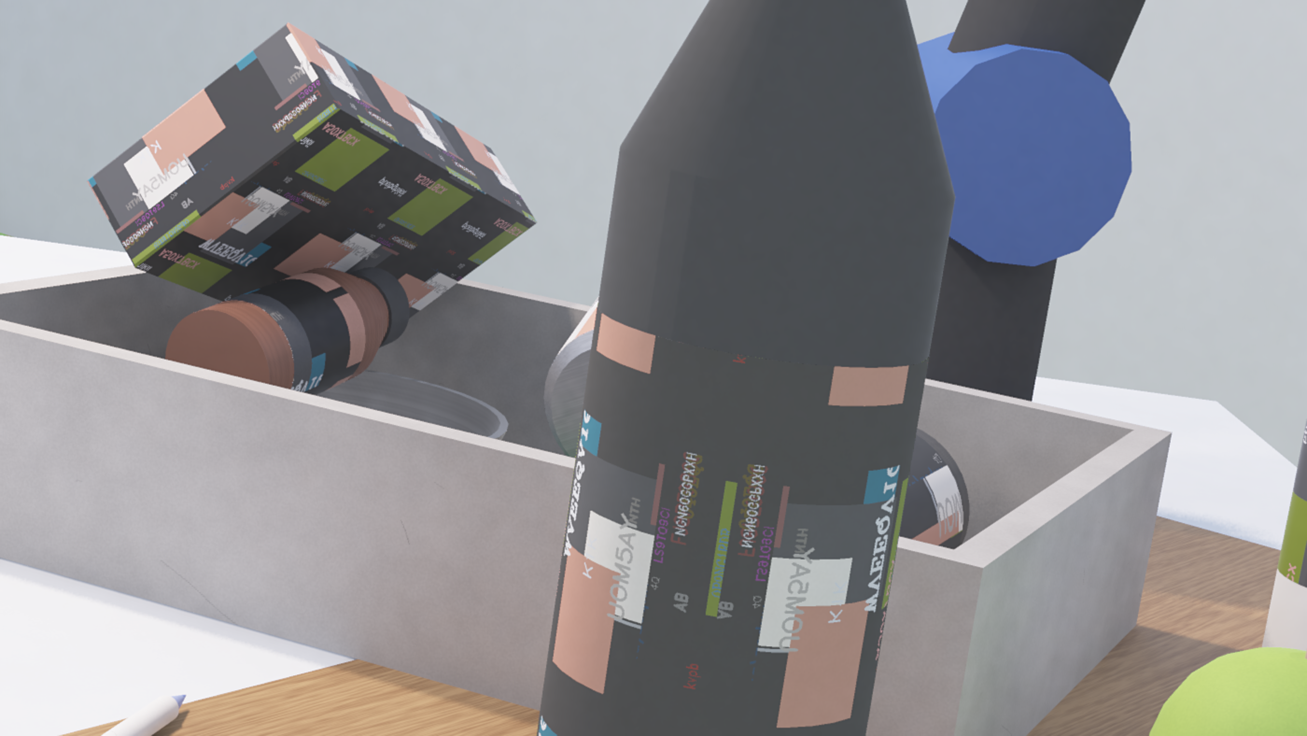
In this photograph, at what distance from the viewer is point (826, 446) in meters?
0.533

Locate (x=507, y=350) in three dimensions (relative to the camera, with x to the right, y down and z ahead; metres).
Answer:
(-0.059, -0.007, 1.010)

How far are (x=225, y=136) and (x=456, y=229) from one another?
0.134m

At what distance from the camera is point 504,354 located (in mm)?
1010

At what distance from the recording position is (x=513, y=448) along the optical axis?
2.430 ft

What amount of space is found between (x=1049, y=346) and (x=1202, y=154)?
358 mm

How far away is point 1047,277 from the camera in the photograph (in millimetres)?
1038

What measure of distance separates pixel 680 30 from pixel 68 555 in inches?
126.24

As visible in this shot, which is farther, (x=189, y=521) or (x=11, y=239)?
(x=11, y=239)

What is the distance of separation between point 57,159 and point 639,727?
469.2 cm

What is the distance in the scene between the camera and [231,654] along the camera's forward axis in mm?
753

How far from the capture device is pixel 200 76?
4.737 metres

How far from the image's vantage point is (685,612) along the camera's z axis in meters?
0.538

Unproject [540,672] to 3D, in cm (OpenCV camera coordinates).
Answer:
(-3.4, 9.1, 74.0)

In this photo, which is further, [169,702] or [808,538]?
[169,702]

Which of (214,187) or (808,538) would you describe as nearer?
(808,538)

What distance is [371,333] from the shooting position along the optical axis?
35.17 inches

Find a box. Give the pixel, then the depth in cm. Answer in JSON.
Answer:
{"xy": [307, 181], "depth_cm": 85.7}
